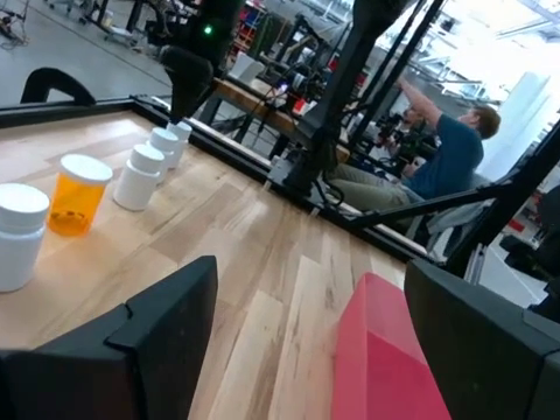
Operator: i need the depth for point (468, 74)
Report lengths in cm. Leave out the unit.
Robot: 455.3
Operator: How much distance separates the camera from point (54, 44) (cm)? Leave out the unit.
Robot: 359.1
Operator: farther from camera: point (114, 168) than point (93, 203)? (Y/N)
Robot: Y
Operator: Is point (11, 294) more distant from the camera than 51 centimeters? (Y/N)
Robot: N
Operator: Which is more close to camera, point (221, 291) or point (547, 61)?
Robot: point (221, 291)
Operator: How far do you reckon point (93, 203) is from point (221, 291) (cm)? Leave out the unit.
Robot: 15.1
